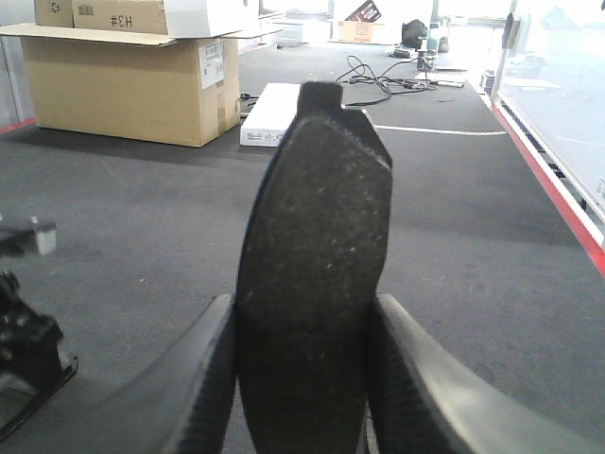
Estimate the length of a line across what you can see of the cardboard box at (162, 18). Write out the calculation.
True span ≈ 39.8 cm
Edge pixels: (74, 18), (245, 18)
Span in the image = 245 - 74 = 171 px
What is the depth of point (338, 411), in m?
0.12
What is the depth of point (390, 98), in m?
1.70
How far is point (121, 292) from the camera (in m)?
0.59
